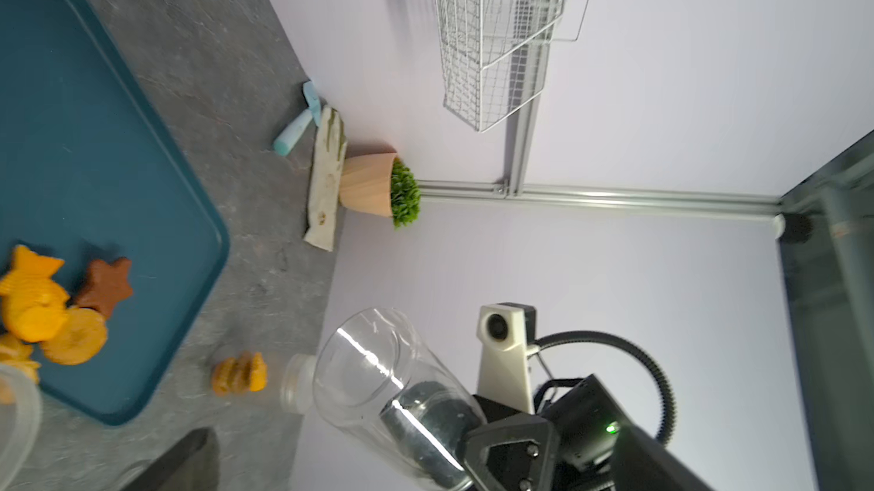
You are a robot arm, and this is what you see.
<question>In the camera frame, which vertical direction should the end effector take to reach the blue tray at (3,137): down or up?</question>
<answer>Up.</answer>
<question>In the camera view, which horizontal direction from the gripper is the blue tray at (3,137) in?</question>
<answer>Left.</answer>
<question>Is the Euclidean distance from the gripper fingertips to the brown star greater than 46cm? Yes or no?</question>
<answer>No.</answer>
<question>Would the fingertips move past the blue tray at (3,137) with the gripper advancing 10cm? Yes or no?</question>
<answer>No.</answer>
